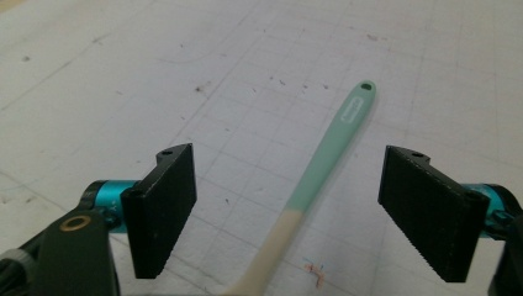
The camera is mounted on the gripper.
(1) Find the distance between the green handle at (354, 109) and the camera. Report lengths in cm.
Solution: 17.3 centimetres, roughly.
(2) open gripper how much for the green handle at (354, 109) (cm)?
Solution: Roughly 1.4 centimetres.
